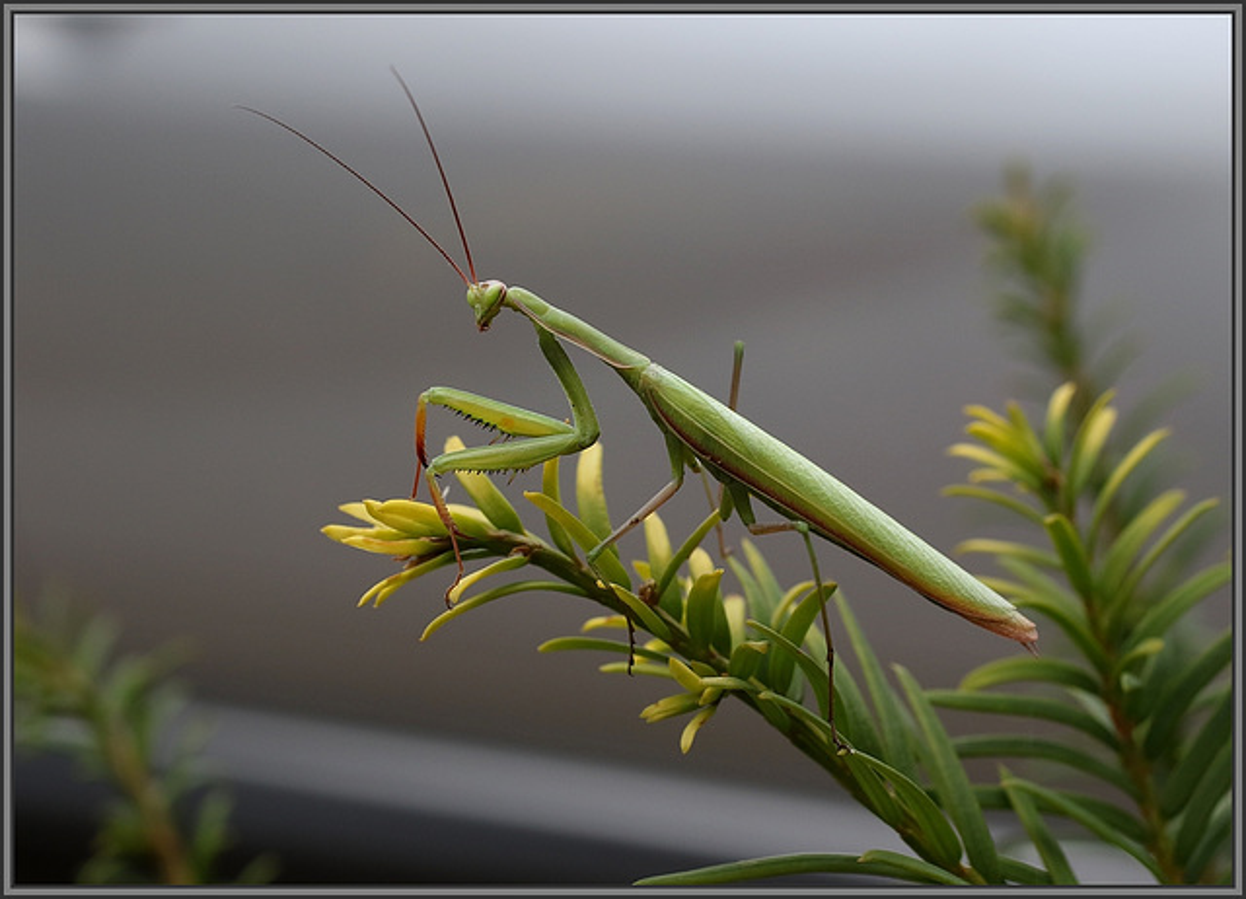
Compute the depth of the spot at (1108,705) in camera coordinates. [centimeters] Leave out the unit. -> 14
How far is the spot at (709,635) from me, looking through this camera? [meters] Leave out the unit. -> 0.12
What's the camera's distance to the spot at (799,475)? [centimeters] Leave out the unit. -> 16
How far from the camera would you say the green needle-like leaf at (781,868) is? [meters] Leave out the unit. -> 0.12
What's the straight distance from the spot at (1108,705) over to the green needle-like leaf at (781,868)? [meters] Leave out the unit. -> 0.05
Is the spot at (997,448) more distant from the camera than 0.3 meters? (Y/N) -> N.
